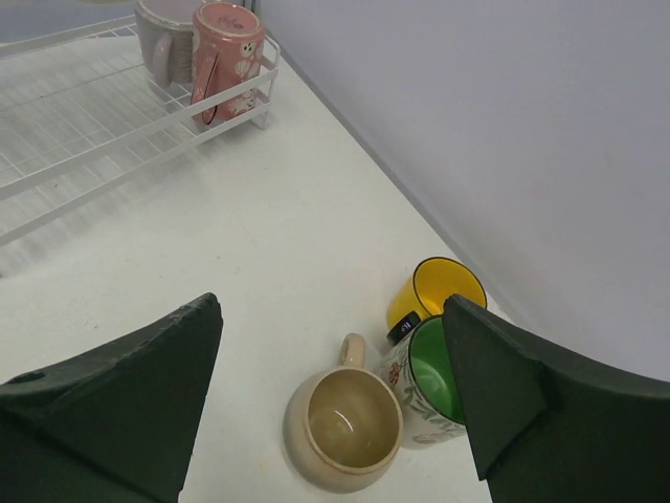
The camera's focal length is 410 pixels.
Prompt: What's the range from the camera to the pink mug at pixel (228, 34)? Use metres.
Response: 0.469 m

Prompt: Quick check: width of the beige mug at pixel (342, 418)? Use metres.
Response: 0.093 m

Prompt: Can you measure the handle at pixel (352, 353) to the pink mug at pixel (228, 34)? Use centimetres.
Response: 38.6 cm

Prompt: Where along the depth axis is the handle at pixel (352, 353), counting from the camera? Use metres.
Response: 0.380 m

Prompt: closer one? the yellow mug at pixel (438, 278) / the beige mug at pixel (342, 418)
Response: The beige mug

